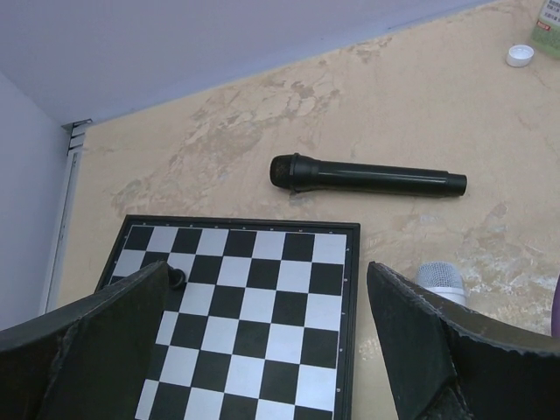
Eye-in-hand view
(1) Which half of a non-mirrored copy of this photo contains the white microphone, left or right?
Solution: right
(2) Could a small leftward step, from the camera's view, help line the gripper up with the white microphone?
Solution: no
